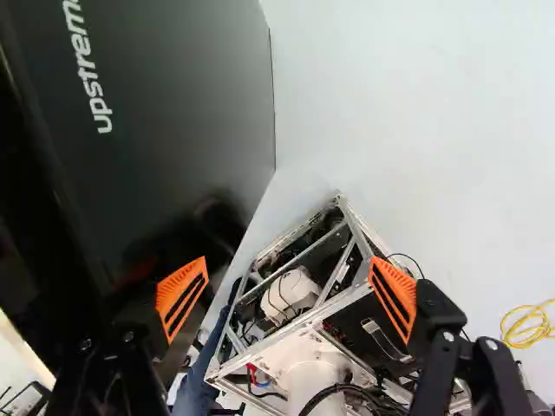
What's farther from the viewpoint: the spot at column 500, row 100 or the spot at column 504, row 321?
Answer: The spot at column 504, row 321.
Say the depth of the spot at column 504, row 253.
Answer: 94.3 centimeters.
From the camera, how far is the spot at column 473, row 97?
Answer: 69.7 centimeters.
Under 40 centimeters from the camera, the spot at column 352, row 127?
Answer: No.
Which is closer to the camera if you compare the spot at column 284, row 118 and the spot at column 504, row 286?
Answer: The spot at column 284, row 118.
How far off is the spot at column 284, row 118 from the spot at column 473, row 97?
Answer: 65.6 centimeters.
